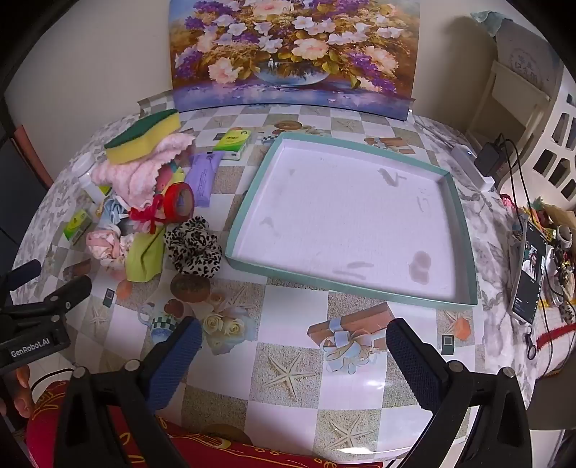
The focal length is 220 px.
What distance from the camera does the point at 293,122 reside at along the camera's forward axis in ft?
1.27

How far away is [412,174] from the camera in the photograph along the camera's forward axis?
31.6 cm

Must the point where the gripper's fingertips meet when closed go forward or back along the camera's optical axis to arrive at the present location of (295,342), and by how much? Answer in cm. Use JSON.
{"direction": "forward", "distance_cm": 7.7}

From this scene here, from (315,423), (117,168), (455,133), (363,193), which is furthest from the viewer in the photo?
(455,133)

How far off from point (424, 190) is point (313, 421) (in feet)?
1.15

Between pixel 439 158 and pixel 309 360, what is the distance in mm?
441

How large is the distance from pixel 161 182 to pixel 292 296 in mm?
242

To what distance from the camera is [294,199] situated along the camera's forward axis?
0.28 meters

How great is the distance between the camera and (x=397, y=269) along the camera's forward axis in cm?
23.8

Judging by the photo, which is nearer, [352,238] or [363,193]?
[352,238]

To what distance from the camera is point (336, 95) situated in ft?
1.32

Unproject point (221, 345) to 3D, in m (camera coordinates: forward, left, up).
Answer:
(0.204, 0.071, -0.093)

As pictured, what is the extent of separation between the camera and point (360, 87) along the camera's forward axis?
37.7 cm

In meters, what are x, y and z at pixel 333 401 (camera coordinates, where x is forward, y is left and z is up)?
(0.177, -0.040, -0.143)

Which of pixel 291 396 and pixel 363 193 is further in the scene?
pixel 363 193

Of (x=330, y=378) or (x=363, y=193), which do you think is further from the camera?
(x=363, y=193)

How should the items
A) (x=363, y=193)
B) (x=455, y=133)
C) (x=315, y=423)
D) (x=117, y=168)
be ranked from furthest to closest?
(x=455, y=133), (x=363, y=193), (x=117, y=168), (x=315, y=423)

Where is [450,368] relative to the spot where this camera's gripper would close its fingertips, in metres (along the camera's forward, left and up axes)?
(-0.071, -0.058, -0.006)

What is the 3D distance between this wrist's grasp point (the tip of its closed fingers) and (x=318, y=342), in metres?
0.10

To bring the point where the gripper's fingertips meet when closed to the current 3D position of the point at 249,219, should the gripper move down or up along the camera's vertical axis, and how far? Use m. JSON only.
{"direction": "up", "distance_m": 0.079}

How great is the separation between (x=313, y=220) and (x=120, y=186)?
251 mm

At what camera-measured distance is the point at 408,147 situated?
35.5 cm

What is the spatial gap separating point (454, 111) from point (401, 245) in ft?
1.79

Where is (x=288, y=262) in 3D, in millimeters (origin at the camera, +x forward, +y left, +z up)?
(245, 3, -10)

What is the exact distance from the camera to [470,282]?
0.680 feet

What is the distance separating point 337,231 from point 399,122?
36.5 centimetres

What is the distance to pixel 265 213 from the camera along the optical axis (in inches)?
10.87
